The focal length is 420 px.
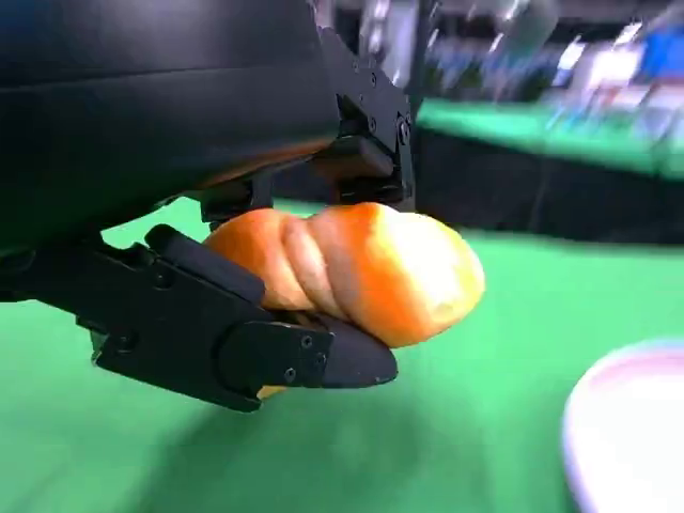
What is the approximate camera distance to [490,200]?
756 mm

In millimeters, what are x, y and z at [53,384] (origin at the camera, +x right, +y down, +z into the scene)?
(-138, 60, 196)

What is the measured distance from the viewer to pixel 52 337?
0.23 m

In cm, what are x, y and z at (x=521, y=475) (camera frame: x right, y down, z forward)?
(6.8, 8.5, 16.3)

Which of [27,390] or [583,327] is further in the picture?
[583,327]

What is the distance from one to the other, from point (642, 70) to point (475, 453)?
86.3cm

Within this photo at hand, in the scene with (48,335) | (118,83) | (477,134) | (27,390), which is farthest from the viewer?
(477,134)

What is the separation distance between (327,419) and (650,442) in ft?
0.44

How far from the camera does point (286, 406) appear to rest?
0.19m

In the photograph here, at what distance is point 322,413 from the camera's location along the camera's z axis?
18.9cm

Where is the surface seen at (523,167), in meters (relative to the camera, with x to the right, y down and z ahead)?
(0.303, -0.158, 0.725)

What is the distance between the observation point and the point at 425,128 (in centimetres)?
73.4

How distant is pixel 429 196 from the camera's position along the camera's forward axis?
777mm

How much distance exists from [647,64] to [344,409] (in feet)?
2.88

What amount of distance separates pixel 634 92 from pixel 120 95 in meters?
0.95

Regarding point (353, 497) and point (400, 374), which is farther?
point (400, 374)

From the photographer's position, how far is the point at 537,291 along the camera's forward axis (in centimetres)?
32.3

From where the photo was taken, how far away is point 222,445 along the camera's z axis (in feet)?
0.56

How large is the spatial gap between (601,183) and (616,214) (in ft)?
0.21

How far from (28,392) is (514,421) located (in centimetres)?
22.2

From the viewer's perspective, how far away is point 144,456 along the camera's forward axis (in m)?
0.16

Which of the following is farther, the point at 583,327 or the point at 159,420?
the point at 583,327

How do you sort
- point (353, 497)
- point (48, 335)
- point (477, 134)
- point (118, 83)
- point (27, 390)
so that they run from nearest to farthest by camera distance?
point (118, 83) < point (353, 497) < point (27, 390) < point (48, 335) < point (477, 134)
